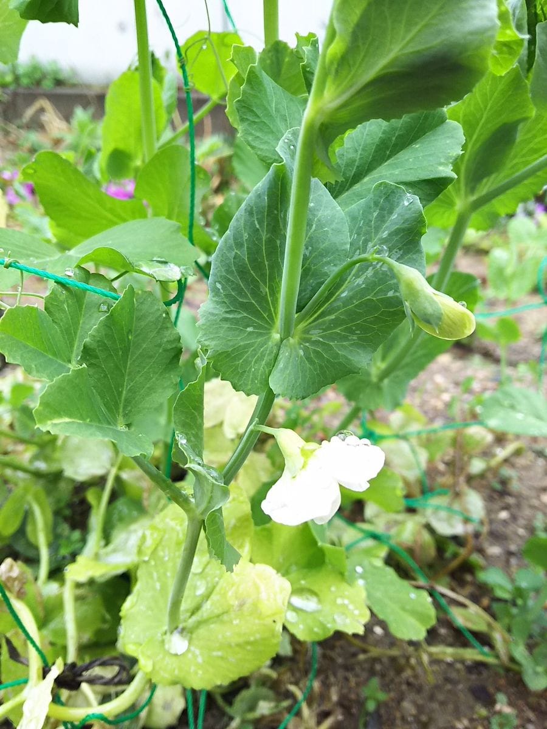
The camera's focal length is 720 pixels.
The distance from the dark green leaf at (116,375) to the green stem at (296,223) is 0.089 m.
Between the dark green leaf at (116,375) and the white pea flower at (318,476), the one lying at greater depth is the dark green leaf.
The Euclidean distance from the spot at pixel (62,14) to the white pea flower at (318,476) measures 0.220 m.
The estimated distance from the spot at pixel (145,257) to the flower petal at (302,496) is 0.136 m.
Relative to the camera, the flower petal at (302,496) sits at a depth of 0.216 m.
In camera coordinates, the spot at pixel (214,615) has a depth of 0.333 m.
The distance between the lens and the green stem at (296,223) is 0.228 m.
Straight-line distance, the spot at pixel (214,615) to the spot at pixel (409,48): 0.251 m.
